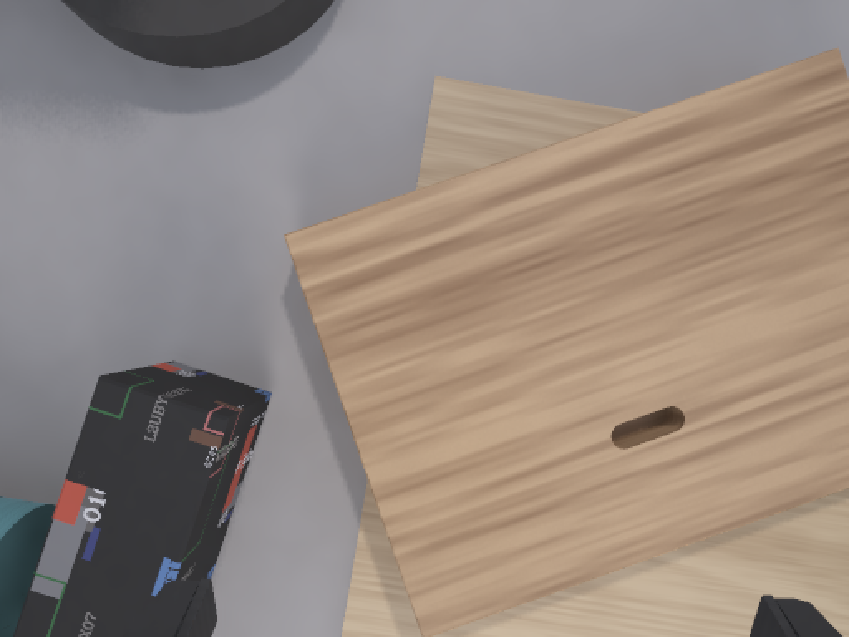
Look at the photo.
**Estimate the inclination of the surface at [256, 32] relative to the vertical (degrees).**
0 degrees

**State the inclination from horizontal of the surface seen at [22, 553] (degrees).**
90 degrees

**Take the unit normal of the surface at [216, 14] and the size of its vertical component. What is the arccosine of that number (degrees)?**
0 degrees

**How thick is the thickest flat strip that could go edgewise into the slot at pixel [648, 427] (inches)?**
0.3 in

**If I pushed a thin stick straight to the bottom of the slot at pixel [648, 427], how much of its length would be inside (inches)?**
0.5 in

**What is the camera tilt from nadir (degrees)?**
2 degrees

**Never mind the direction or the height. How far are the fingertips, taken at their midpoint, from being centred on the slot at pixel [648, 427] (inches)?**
2.3 in

